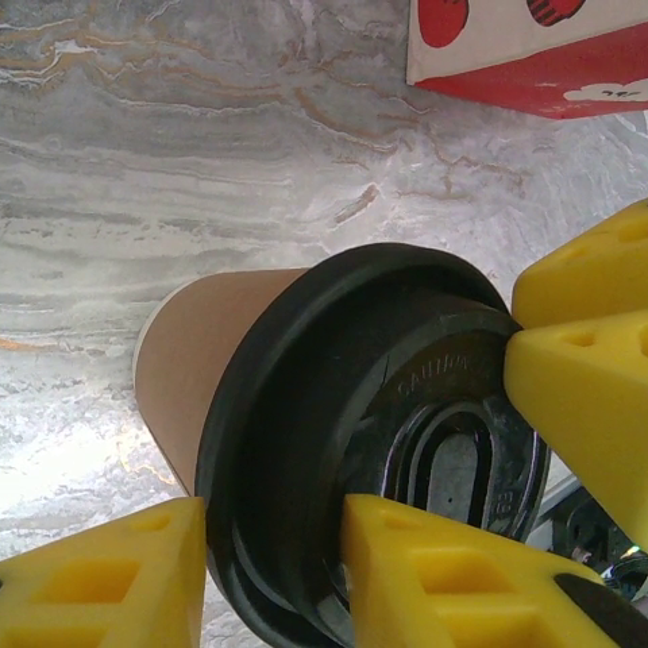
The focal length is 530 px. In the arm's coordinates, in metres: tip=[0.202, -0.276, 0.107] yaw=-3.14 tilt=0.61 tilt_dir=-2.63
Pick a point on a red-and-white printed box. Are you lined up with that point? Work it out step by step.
Red-and-white printed box: at (559, 60)
Going straight down, the gripper lands at: (272, 524)
Offset right in the picture: about 0.131 m
Offset up in the picture: about 0.107 m
Picture right, in the arm's axes = (cos(yaw), sin(yaw)) = (cos(-3.14), sin(-3.14)) = (-1.000, -0.002)
Picture up, in the arm's axes = (-sin(yaw), cos(yaw)) = (0.002, -1.000)
Move = offset right * picture right + offset up * picture up = 0.131 * (-1.000, -0.002) + 0.107 * (0.002, -1.000) = (-0.131, -0.107) m
Target = tip + move = (0.202, -0.276) + (-0.131, -0.107) = (0.071, -0.383) m
Distance to move = sqrt((-0.131)^2 + (-0.107)^2) = 0.169 m
Lined up (within 0.02 m)? 0.169 >= 0.02, so no
